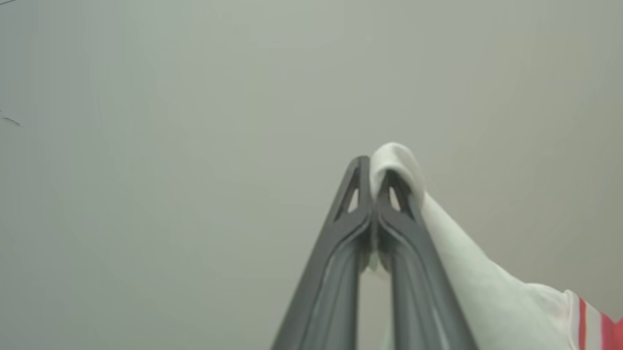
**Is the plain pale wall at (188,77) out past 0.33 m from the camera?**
yes

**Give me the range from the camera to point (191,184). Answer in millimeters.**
around 473 mm

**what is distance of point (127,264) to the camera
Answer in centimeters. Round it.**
around 48 cm

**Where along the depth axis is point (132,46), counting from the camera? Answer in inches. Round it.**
around 18 in

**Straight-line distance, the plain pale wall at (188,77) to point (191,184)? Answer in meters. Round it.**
around 0.14 m

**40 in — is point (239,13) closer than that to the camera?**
yes

